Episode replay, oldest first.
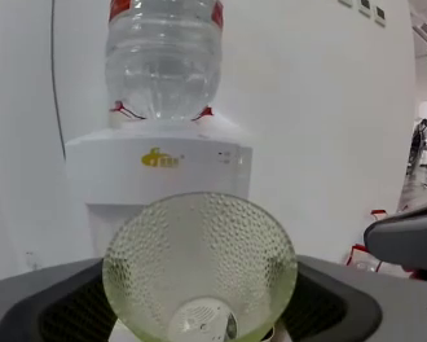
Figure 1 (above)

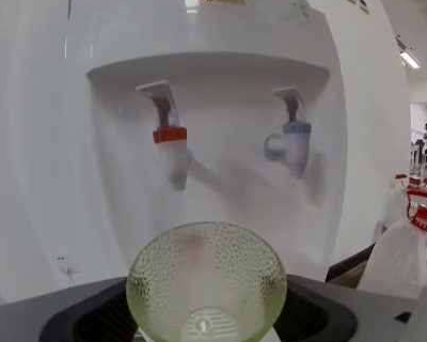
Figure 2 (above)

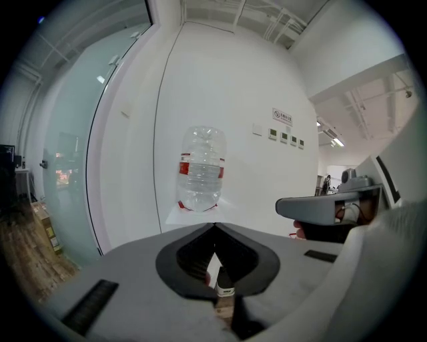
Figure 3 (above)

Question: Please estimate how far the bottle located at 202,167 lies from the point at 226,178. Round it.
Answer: Roughly 32 cm in a straight line.

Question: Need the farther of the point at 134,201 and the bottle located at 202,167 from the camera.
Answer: My answer is the point at 134,201.

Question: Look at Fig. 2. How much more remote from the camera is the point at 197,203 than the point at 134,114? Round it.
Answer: 3 cm, approximately.

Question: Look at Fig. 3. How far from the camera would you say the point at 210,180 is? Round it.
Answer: That's 48 cm.

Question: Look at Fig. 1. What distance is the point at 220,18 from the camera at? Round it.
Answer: It's 33 cm away.

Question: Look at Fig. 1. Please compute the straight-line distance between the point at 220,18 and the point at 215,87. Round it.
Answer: Straight line: 14 cm.

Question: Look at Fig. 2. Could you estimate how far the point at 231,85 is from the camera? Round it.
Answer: Close to 15 cm.

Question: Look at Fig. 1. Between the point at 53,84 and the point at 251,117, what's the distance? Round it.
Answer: They're about 61 cm apart.

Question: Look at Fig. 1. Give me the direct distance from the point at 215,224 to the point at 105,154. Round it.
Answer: Straight line: 23 cm.

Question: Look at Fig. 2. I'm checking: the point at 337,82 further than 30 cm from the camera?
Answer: no

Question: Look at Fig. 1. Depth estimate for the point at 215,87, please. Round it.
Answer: The camera is 40 cm from the point at 215,87.

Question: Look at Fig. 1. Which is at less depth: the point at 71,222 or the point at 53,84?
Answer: The point at 53,84, it seems.

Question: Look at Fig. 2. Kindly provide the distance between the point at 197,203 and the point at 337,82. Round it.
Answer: That's roughly 23 cm.

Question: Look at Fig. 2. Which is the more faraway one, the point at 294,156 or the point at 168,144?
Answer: I'd go with the point at 294,156.

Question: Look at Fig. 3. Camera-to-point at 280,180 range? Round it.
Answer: That's 83 cm.

